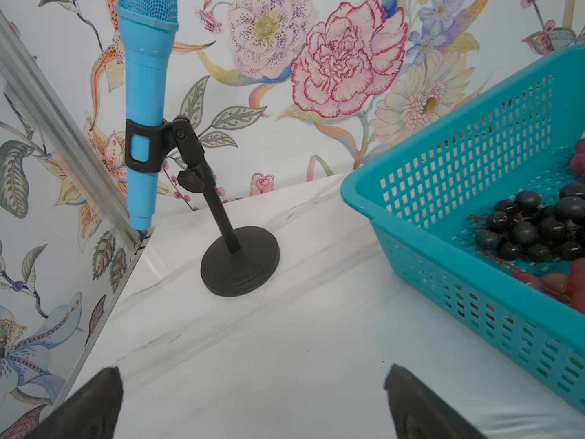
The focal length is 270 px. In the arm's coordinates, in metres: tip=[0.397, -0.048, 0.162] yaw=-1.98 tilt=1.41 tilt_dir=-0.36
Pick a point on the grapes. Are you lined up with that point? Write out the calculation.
Grapes: at (566, 227)
Where the gripper would land if lowered straight down: below the image
Error right in the image ~ 0.236 m
Error up in the image ~ 0.136 m
Image right, in the arm's axes = (cos(yaw), sin(yaw)) = (cos(-1.98), sin(-1.98)) = (-0.398, -0.917)
Image up, in the arm's axes = (-sin(yaw), cos(yaw)) = (0.917, -0.398)
Move = error right * image right + error up * image up = 0.236 * (-0.398, -0.917) + 0.136 * (0.917, -0.398) = (0.031, -0.271) m
New position = tip + move = (0.397, -0.048) + (0.031, -0.271) = (0.428, -0.319) m
Distance to move = sqrt(0.031**2 + (-0.271)**2) = 0.273 m
Lined up (within 0.02 m)? 0.273 >= 0.02, so no
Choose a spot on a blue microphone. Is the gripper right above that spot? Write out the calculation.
Blue microphone: at (146, 74)
Where the gripper would land if lowered straight down: below the image
Error right in the image ~ -0.070 m
Error up in the image ~ 0.215 m
Image right, in the arm's axes = (cos(yaw), sin(yaw)) = (cos(-1.98), sin(-1.98)) = (-0.398, -0.917)
Image up, in the arm's axes = (-sin(yaw), cos(yaw)) = (0.917, -0.398)
Move = error right * image right + error up * image up = -0.070 * (-0.398, -0.917) + 0.215 * (0.917, -0.398) = (0.225, -0.021) m
New position = tip + move = (0.397, -0.048) + (0.225, -0.021) = (0.622, -0.069) m
Distance to move = sqrt(0.225**2 + (-0.021)**2) = 0.226 m
Lined up (within 0.02 m)? 0.226 >= 0.02, so no
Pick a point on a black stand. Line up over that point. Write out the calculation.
Black stand: at (239, 262)
Where the gripper would land if lowered straight down: below the image
Error right in the image ~ -0.060 m
Error up in the image ~ 0.212 m
Image right, in the arm's axes = (cos(yaw), sin(yaw)) = (cos(-1.98), sin(-1.98)) = (-0.398, -0.917)
Image up, in the arm's axes = (-sin(yaw), cos(yaw)) = (0.917, -0.398)
Move = error right * image right + error up * image up = -0.060 * (-0.398, -0.917) + 0.212 * (0.917, -0.398) = (0.218, -0.029) m
New position = tip + move = (0.397, -0.048) + (0.218, -0.029) = (0.615, -0.077) m
Distance to move = sqrt(0.218**2 + (-0.029)**2) = 0.220 m
Lined up to begin with (within 0.02 m)? 0.220 >= 0.02, so no
